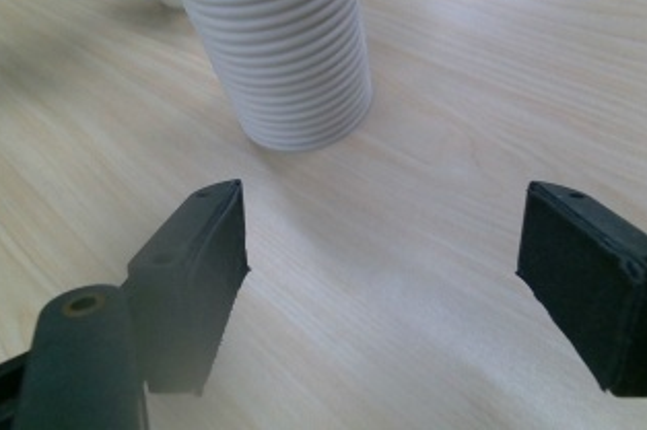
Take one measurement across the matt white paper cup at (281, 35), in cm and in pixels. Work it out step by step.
Actual size ≈ 6.7 cm
Endpoints: (204, 47), (361, 24)
Apparent size = √((361 − 204)² + (47 − 24)²) = 159 px
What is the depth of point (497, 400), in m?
0.143
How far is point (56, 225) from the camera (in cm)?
21.8
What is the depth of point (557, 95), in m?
0.214
